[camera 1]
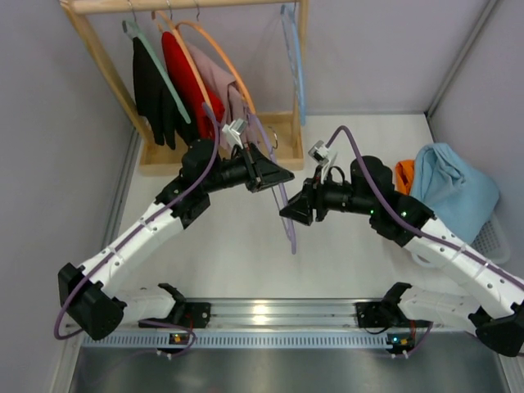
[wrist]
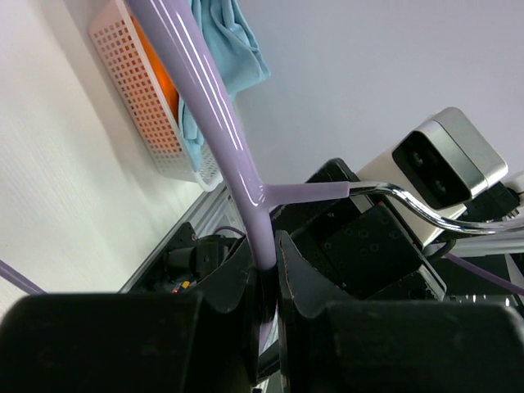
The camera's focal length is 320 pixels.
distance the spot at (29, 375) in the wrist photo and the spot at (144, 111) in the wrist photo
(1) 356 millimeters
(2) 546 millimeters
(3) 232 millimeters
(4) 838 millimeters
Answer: 2
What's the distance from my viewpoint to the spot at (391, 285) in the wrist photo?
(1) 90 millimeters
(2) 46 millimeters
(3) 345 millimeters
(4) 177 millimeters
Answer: 4
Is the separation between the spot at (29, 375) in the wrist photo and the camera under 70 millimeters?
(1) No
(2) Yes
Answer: 2
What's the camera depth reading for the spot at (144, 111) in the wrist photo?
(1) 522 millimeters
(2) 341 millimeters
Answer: 1
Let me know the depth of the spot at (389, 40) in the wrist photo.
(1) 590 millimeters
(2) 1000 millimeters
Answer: 1
